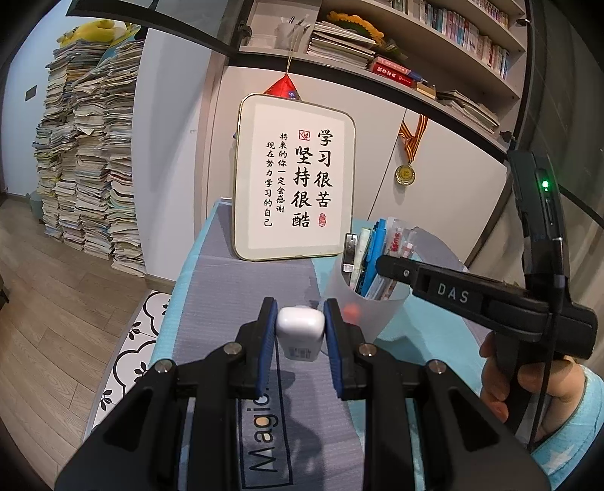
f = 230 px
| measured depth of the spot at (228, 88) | 0.491 metres |
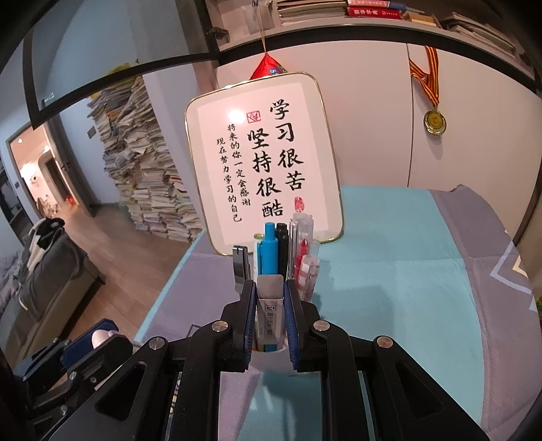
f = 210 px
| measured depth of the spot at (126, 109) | 0.707 metres |
